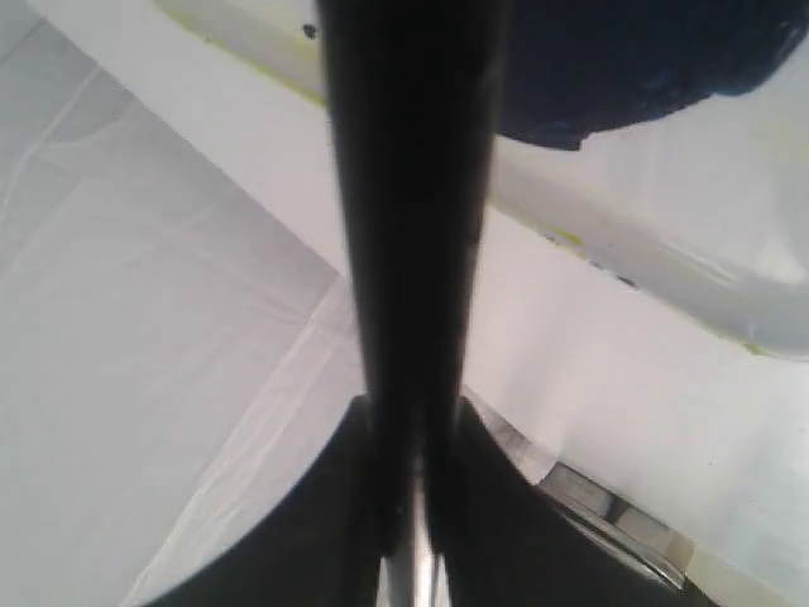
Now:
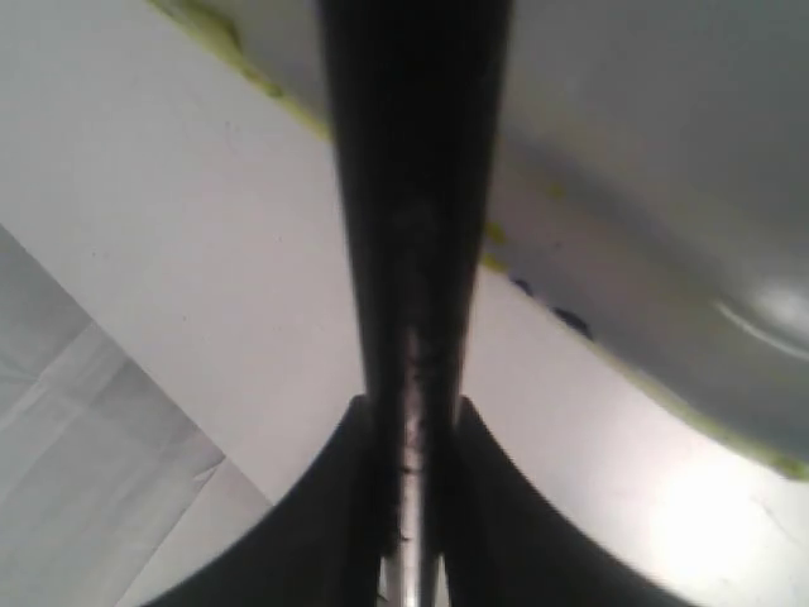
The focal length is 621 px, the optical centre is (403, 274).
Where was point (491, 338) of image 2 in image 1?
[604, 285]
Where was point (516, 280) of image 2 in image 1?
[593, 263]
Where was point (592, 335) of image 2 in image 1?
[638, 289]
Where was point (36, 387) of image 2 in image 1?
[307, 327]
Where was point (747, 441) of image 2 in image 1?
[729, 339]
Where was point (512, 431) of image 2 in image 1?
[637, 341]
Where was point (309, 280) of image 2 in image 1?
[489, 253]
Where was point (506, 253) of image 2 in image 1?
[586, 250]
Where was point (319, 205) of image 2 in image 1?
[488, 216]
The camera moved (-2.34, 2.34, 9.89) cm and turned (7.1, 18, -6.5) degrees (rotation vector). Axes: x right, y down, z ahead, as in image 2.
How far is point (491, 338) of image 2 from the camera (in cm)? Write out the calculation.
Match in image 1: (604, 285)
Lens distortion: small
Corrected for the turn = (604, 285) rotated by (-7.1, -18, 6.5) degrees = (397, 372)
Disparity in x = 397 - 491 = -94 px
Pixels from centre = 397 - 403 = -6 px
Depth = (focal length * move right - pixels from centre * move ahead) / disparity = (621 * (-2.34) - (-6) * 9.89) / (-94) = (-1453.14 - (-59.34)) / (-94) = -1393.8 / (-94) = 14.8 cm
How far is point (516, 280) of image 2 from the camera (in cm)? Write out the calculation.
Match in image 1: (593, 263)
Lens distortion: small
Corrected for the turn = (593, 263) rotated by (-7.1, -18, 6.5) degrees = (389, 349)
Disparity in x = 389 - 516 = -127 px
Pixels from centre = 389 - 403 = -14 px
Depth = (focal length * move right - pixels from centre * move ahead) / disparity = (621 * (-2.34) - (-14) * 9.89) / (-127) = (-1453.14 - (-138.46)) / (-127) = -1314.68 / (-127) = 10.4 cm
